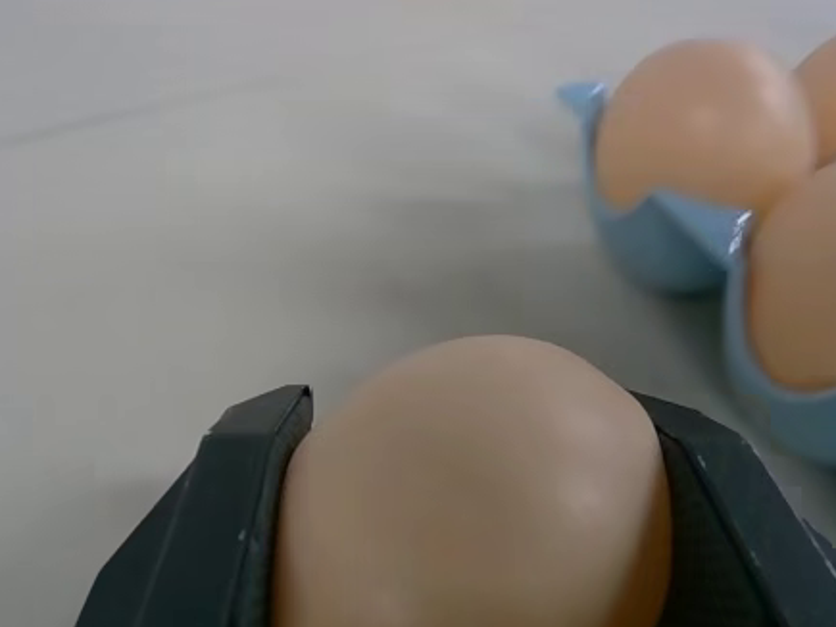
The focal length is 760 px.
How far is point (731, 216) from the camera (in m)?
0.126
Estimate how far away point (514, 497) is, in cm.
6.9
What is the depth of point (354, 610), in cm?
6.7
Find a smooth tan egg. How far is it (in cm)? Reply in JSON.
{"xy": [471, 564], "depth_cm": 6.7}
